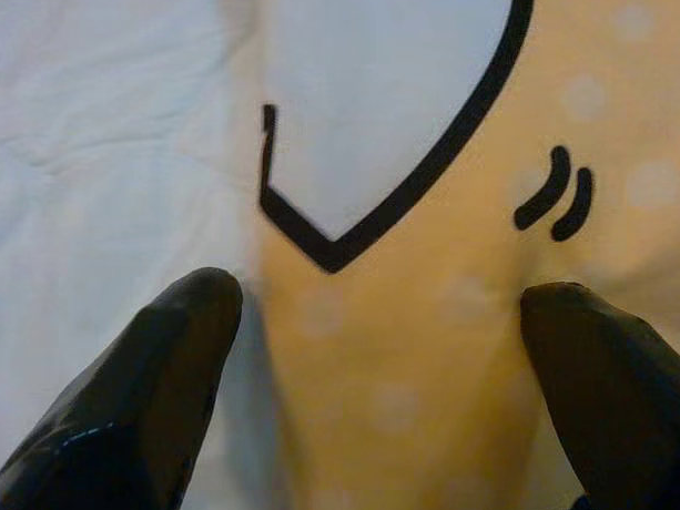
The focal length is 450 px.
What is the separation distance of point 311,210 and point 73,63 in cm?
8.9

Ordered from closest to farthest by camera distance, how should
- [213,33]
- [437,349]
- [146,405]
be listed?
1. [146,405]
2. [437,349]
3. [213,33]

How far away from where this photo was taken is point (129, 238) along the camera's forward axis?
0.115 m

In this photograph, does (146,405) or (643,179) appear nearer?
(146,405)

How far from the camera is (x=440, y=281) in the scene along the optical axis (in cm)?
9.6

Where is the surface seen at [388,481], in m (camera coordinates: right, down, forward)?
(0.010, 0.048, 0.095)

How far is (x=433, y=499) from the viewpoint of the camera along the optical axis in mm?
94

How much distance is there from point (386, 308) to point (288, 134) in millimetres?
45

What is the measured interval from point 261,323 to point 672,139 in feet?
0.327

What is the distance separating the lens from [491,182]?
3.81 inches

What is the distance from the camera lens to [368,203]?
98 mm

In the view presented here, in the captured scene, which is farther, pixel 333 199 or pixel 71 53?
pixel 71 53

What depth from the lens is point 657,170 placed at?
97 mm

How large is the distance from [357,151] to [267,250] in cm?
3.1

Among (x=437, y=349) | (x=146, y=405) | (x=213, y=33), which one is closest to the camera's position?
(x=146, y=405)

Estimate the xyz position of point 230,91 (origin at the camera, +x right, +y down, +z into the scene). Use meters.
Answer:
(-0.028, -0.042, 0.116)

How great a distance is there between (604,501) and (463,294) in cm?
4.3

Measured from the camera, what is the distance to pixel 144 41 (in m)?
0.128

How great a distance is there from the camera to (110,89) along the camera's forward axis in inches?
5.03

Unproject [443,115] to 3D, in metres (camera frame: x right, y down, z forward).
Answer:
(0.022, -0.030, 0.097)

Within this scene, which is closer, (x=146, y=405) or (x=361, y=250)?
(x=146, y=405)

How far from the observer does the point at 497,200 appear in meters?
0.097

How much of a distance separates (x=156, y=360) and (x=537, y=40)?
0.098 m
